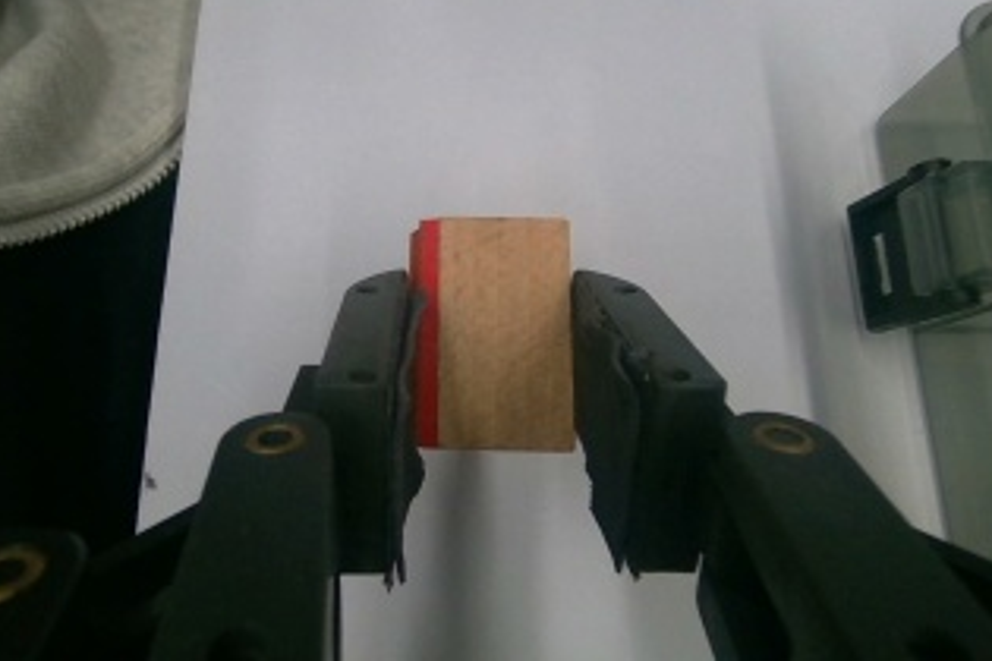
> how long the small wooden block at (492, 335) is? Tell me briefly.
Roughly 3 cm at its longest.
> What's the camera depth reading for the small wooden block at (492, 335)? Answer in a sentence.
It's 9 cm away.
> Do you know how wide the small wooden block at (492, 335) is? Tell me briefly.
Something like 2 cm.
> If I'm looking through this camera, how far away is the latch at (930, 243)? Tell me briefly.
Roughly 12 cm.
